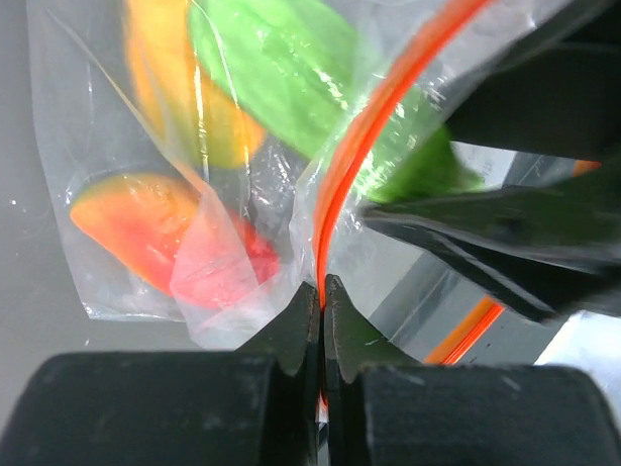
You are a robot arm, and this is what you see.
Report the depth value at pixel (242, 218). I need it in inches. 9.8 inches.
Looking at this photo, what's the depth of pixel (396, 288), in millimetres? 301 millimetres.
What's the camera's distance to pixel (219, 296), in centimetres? 24.7 centimetres.
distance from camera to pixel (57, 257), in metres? 0.234 metres.
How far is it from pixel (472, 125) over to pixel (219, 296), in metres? 0.173 metres.
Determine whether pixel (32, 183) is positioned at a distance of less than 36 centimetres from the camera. Yes.
